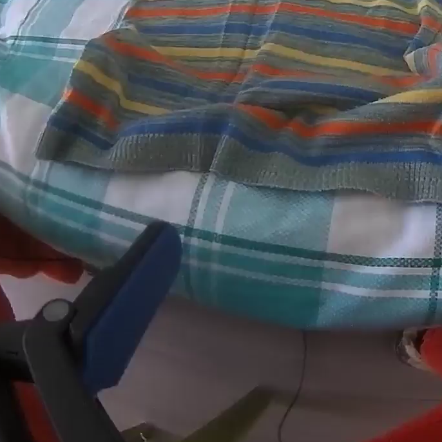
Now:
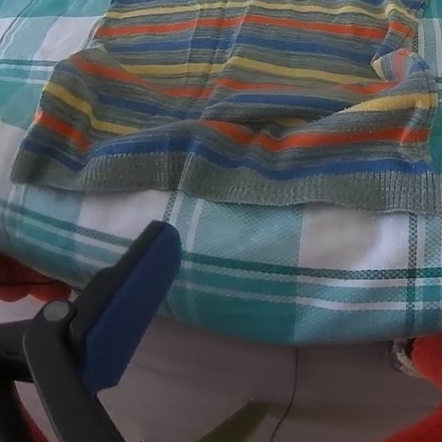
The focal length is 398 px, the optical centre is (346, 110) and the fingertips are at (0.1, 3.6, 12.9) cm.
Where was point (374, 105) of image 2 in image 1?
[408, 97]
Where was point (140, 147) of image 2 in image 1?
[173, 128]
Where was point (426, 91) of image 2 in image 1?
out of view
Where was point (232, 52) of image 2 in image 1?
[267, 38]
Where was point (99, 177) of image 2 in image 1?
[129, 156]
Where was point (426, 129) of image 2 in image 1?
out of view
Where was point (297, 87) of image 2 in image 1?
[330, 76]
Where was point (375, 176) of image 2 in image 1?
[405, 166]
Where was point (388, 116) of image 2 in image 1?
[422, 109]
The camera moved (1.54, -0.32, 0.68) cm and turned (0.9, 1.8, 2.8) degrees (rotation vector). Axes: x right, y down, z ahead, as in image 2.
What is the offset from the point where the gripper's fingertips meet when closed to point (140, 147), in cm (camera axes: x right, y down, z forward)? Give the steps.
Match in image 1: (173, 128)
Lens distortion: too large to triangulate
Depth by eye ≈ 27.2 cm
Right of the camera ≈ -15.6 cm
Down from the camera ≈ 2.8 cm
Offset = (right, down, depth) - fingertips = (-15.6, 2.8, 27.2) - (0.1, 3.6, 12.9) = (-15.7, -0.8, 14.3) cm
Between the fingers? no
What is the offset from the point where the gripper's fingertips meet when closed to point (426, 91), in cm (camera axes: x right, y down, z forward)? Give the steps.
Match in image 1: out of view, so can't triangulate
Depth by eye ≈ 31.5 cm
Right of the camera = (x - centre x) × depth / focal length = (426 - 346) × 31.5 / 398 = 6.3 cm
Down from the camera = (y - centre y) × depth / focal length = (91 - 110) × 31.5 / 398 = -1.5 cm
Offset = (right, down, depth) - fingertips = (6.3, -1.5, 31.5) - (0.1, 3.6, 12.9) = (6.2, -5.1, 18.6) cm
Between the fingers? no
